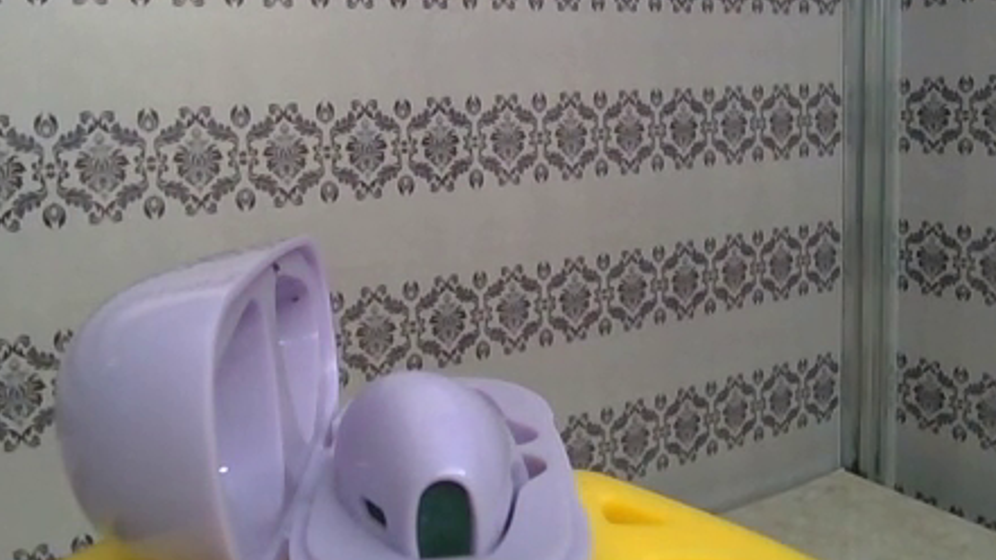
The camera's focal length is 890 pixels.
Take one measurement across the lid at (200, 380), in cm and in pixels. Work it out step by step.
Actual size: about 2.5 cm
Edge pixels: (142, 557), (244, 251)
Size in pixels = sqrt((244 - 142)^2 + (557 - 251)^2) = 323 px
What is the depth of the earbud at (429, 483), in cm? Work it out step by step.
Actual size: about 1.3 cm
Edge pixels: (429, 375), (429, 556)
Size in pixels = 556 - 375 = 181 px
Depth = focal length * actual size / size in pixels = 890 * 1.3 / 181 = 6.4 cm
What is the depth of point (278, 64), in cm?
60.3
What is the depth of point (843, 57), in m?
0.859
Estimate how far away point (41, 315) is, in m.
0.544
